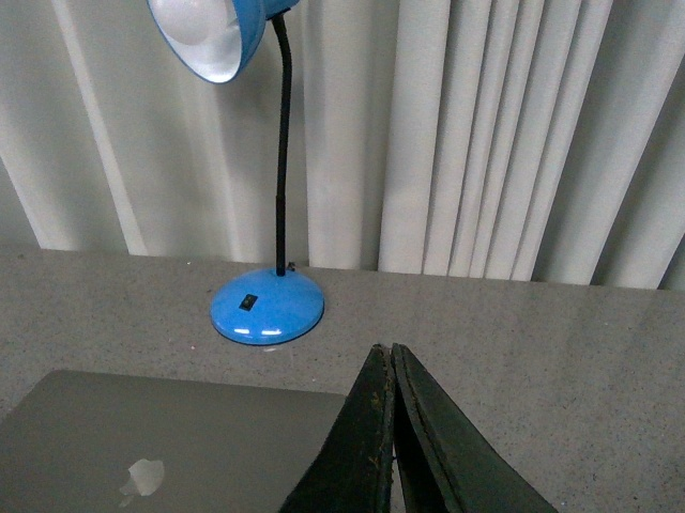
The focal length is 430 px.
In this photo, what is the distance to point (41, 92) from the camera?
0.545 metres

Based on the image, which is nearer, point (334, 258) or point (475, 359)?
point (475, 359)

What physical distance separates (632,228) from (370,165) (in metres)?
0.353

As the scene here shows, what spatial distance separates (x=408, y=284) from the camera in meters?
0.582

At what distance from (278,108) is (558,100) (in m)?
0.322

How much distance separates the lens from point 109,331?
0.492m

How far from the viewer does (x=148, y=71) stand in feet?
1.708

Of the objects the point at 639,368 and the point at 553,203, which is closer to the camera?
the point at 639,368

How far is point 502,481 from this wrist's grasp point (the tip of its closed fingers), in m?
0.043

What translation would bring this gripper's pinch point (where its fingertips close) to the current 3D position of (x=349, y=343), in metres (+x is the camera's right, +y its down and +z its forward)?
(-0.001, 0.070, 0.381)

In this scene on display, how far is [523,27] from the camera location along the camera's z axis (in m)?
0.418

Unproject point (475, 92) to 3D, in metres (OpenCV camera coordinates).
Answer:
(0.142, -0.182, 0.454)

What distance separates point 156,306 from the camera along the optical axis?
0.534 metres

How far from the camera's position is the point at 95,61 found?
0.479 m

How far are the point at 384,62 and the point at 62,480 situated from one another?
0.516 m

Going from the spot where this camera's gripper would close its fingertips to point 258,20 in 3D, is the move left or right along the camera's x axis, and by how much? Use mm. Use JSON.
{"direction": "left", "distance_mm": 74}

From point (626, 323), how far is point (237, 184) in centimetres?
51.9

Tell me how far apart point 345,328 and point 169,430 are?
215 mm

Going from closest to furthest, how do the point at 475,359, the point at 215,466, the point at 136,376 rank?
1. the point at 215,466
2. the point at 136,376
3. the point at 475,359

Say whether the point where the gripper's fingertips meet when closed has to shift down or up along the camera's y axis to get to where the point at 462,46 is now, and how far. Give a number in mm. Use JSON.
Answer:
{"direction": "up", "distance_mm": 243}

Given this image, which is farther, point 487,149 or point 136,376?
point 487,149

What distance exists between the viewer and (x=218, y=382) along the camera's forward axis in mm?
432

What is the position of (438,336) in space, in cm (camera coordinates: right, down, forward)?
(11.0, 8.6, 49.4)

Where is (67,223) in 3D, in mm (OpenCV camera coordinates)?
(-416, -58, 638)

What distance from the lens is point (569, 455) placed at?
0.367 meters

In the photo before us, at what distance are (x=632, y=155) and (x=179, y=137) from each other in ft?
1.859

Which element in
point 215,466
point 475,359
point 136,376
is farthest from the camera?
point 475,359
